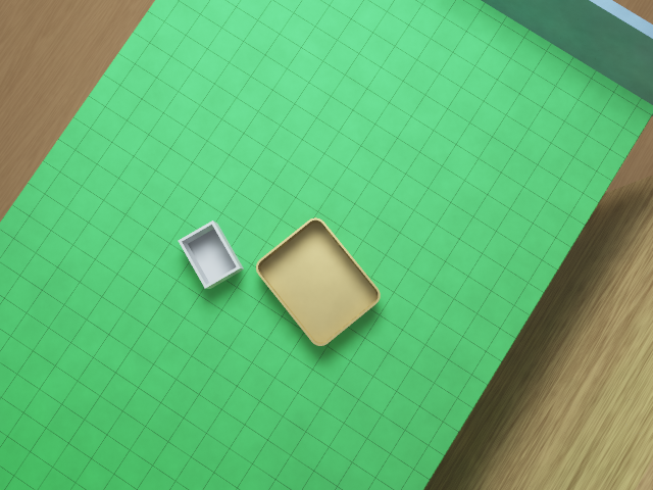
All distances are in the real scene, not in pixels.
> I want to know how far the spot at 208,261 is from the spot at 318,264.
19.9 centimeters.
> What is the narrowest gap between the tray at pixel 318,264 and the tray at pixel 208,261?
2.7 centimeters.
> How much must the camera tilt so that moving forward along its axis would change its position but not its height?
85 deg.
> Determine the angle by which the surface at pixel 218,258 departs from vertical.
90 deg.
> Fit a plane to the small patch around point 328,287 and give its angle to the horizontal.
0 deg.
